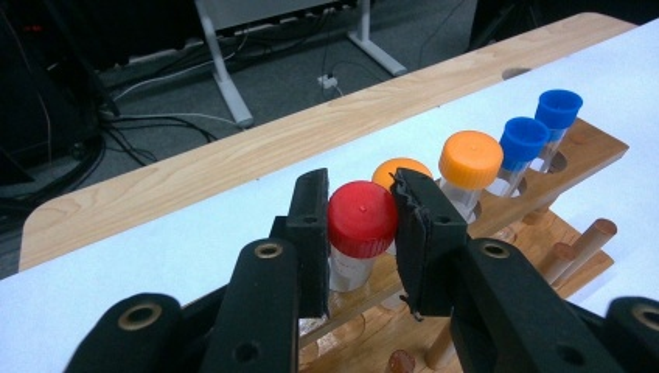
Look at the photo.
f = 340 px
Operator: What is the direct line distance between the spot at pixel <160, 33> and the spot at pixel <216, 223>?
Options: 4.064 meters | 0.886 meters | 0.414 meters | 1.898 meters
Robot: 1.898 meters
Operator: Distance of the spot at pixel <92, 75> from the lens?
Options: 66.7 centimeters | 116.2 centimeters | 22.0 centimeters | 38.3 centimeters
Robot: 116.2 centimeters
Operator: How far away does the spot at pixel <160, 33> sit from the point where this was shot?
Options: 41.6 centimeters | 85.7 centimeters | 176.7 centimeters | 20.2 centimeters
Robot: 176.7 centimeters
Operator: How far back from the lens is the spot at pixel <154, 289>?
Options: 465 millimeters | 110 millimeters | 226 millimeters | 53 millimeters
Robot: 226 millimeters
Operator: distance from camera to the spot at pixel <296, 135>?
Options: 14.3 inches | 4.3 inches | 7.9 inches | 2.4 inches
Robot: 14.3 inches
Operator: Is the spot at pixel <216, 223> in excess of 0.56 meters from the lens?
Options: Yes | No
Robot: No
